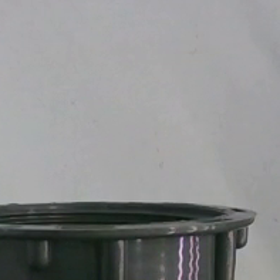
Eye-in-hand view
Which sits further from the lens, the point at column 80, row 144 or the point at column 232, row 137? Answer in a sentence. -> In this photo, of the point at column 232, row 137 and the point at column 80, row 144, the more distant one is the point at column 232, row 137.
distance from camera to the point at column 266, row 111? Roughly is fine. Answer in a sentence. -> The z-distance from the camera to the point at column 266, row 111 is 0.57m.
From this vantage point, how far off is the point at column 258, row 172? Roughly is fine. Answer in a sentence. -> Relative to the camera, the point at column 258, row 172 sits at a depth of 0.52m.
